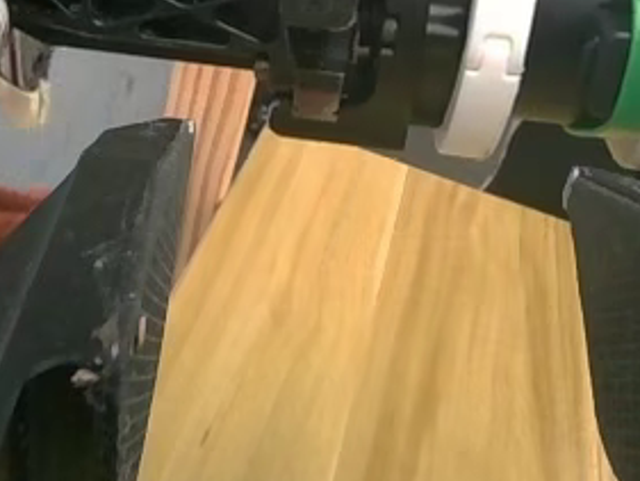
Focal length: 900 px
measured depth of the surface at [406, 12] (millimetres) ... 142
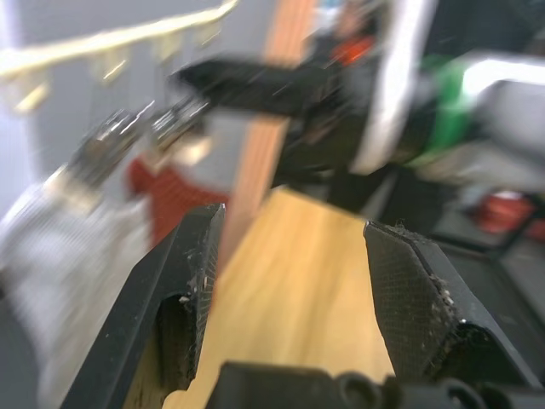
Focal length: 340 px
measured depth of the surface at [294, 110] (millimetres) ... 146
